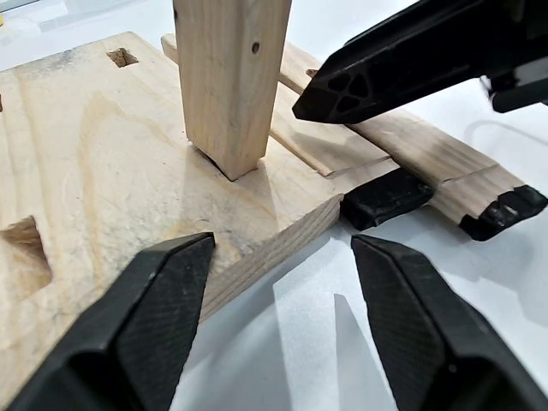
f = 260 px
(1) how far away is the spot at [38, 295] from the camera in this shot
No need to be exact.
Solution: Somewhere near 0.08 m.
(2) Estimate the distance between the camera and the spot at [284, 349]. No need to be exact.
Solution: The depth is 0.11 m.
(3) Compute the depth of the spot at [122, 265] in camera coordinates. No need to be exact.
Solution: Somewhere near 0.09 m.
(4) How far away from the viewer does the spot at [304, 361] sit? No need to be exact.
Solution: The depth is 0.10 m.
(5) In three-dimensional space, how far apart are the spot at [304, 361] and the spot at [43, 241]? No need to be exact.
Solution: Approximately 0.11 m.
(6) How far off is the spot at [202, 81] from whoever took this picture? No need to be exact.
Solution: It's roughly 0.10 m from the lens.
